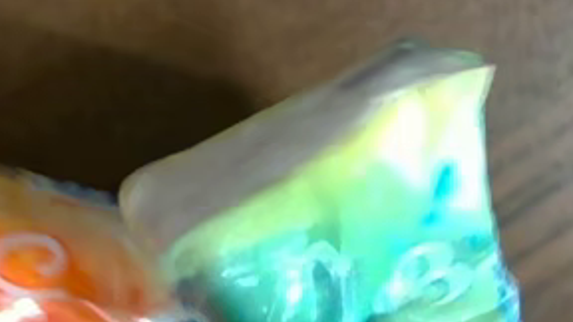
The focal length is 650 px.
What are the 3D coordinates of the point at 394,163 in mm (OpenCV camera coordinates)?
(14, 0, 82)

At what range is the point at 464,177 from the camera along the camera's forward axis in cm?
8.5

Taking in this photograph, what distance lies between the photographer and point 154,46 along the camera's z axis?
5.36 inches

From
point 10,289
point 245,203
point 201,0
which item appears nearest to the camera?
point 245,203

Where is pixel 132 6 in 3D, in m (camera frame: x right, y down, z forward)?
(-0.032, -0.032, 0.134)

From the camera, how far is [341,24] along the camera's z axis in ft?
0.46

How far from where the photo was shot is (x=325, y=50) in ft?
0.46

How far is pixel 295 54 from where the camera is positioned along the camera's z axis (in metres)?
0.14

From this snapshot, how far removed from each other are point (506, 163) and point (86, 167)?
93 millimetres

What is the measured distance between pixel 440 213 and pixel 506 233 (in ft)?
0.24

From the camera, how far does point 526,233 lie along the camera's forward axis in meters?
0.15

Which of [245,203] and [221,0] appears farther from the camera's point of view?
[221,0]

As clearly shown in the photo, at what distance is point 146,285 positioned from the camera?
0.11 m

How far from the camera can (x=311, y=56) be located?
13.9 cm

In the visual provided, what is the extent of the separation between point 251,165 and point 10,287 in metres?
0.05

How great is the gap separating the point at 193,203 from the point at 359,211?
20 mm

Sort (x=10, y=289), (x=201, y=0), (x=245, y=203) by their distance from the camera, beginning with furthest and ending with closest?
(x=201, y=0) > (x=10, y=289) > (x=245, y=203)

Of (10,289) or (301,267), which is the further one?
(10,289)

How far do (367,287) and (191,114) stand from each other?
0.227 ft

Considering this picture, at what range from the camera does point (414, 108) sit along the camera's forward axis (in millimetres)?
83

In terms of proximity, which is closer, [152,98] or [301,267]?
[301,267]

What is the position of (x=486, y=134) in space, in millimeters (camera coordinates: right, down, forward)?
(45, -6, 145)

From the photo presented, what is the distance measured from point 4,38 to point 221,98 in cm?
4.6
